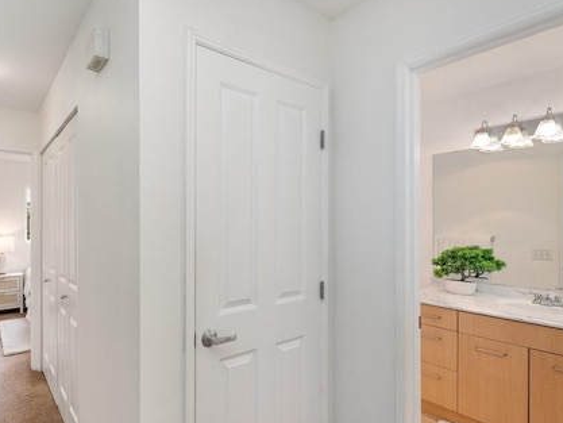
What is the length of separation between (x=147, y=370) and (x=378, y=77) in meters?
1.63

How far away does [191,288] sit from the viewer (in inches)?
50.9

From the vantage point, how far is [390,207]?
1656 millimetres

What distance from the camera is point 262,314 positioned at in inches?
60.9

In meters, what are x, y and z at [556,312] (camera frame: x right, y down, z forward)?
(1.69, 0.64, 2.28)

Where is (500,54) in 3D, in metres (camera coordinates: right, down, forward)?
(1.37, -0.99, 2.38)

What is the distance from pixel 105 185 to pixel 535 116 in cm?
289

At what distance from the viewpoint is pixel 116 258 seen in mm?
1343

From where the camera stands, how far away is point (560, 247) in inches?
101

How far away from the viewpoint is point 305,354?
1.73 metres

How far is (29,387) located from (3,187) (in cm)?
391

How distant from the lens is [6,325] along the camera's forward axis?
4.37 metres

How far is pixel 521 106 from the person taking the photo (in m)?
2.72

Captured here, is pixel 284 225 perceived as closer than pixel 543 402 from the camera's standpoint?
Yes

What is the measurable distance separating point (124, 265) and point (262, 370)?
30.4 inches

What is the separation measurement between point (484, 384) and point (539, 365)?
1.16 ft

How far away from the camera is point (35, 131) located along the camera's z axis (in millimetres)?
3137

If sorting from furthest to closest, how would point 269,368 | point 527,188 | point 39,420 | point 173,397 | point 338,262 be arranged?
point 527,188
point 39,420
point 338,262
point 269,368
point 173,397

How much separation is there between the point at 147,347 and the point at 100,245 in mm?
586

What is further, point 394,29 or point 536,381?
point 536,381

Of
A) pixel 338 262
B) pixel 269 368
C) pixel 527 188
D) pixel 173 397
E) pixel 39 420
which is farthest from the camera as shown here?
pixel 527 188

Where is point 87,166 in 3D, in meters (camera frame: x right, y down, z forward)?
(-1.00, -0.23, 1.71)

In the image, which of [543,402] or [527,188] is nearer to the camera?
[543,402]
